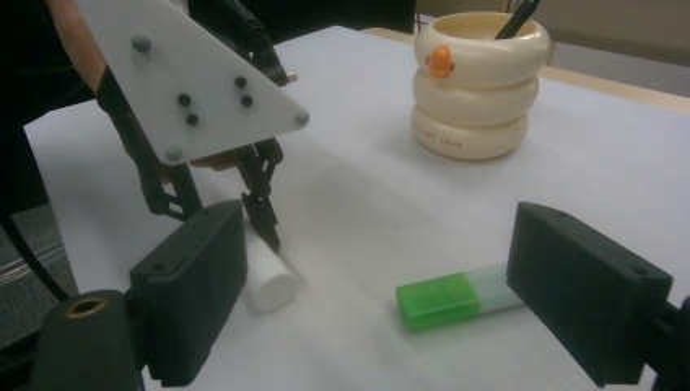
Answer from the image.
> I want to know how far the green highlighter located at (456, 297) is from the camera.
The depth is 19 centimetres.
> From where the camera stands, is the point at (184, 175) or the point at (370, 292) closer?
The point at (184, 175), by the look of it.
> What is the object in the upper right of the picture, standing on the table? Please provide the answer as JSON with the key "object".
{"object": "cream-coloured cup with a ringed shape"}
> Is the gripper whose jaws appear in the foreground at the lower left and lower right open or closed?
It is open.
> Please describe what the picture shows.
The picture shows a white tabletop viewed between two dark gripper jaws, with a white cylindrical object, a green and pale rectangular object, a cream ringed container, and another gripper-like device with a white triangular plate at the upper left.
